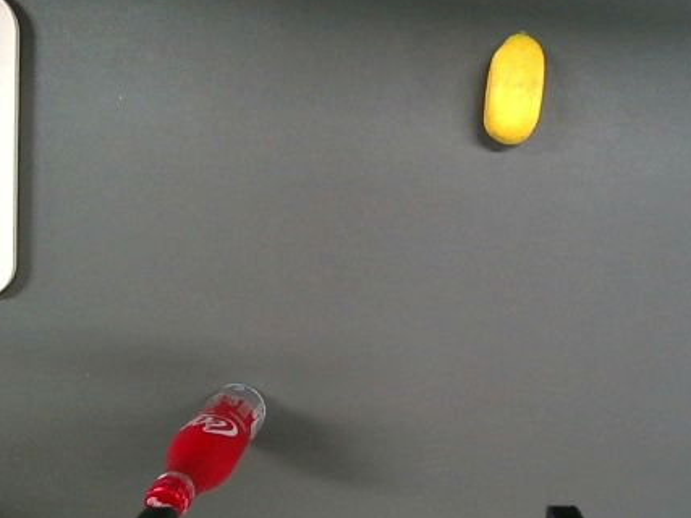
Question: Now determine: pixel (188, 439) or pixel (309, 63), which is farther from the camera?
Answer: pixel (309, 63)

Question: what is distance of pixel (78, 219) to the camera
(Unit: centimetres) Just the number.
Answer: 59.0

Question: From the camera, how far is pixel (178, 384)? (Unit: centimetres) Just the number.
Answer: 60.0

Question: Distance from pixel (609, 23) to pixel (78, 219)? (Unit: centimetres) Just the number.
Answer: 50.5

